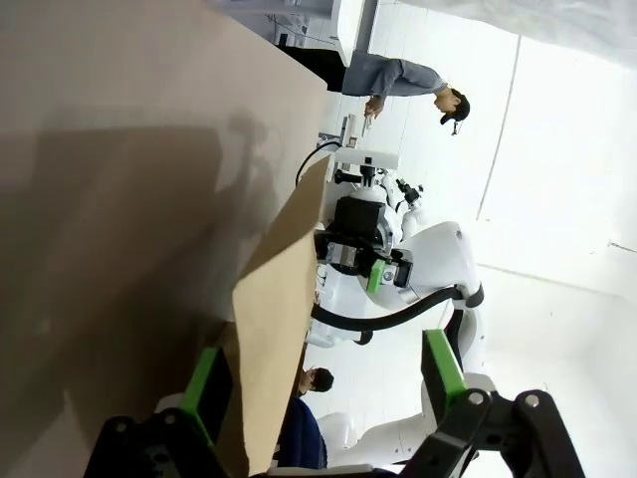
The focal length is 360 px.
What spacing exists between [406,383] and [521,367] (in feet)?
6.476

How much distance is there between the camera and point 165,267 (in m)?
0.199

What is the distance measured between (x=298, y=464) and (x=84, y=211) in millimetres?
295

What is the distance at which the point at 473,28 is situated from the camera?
306.7 centimetres

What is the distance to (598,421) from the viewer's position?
3254mm

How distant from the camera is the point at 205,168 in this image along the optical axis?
22.4 centimetres

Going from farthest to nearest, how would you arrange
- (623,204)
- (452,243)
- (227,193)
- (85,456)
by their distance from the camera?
(623,204)
(452,243)
(227,193)
(85,456)

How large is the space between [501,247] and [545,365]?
2090 mm

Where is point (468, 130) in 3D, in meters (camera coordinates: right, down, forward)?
(1.633, -1.238, 3.594)

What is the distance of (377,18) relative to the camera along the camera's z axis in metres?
3.166

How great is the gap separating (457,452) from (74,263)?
0.465 feet

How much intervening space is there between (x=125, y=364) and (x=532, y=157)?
4.381 m

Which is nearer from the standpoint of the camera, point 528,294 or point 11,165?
point 11,165

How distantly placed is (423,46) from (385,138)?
110.3cm

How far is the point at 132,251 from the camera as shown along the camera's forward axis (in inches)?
6.26

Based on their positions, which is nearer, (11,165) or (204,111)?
(11,165)

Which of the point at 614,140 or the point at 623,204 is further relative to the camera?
the point at 623,204

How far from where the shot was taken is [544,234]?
392.5 centimetres

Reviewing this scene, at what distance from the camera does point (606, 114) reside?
10.189 ft

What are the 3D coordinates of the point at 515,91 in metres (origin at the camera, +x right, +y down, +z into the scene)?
(2.133, -1.664, 3.286)

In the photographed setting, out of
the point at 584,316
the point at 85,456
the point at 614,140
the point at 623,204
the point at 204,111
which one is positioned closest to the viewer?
the point at 85,456

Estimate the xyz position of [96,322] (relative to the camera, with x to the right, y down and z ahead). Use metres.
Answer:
(-0.098, 0.034, 0.136)

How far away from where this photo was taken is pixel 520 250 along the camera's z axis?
4.074 metres
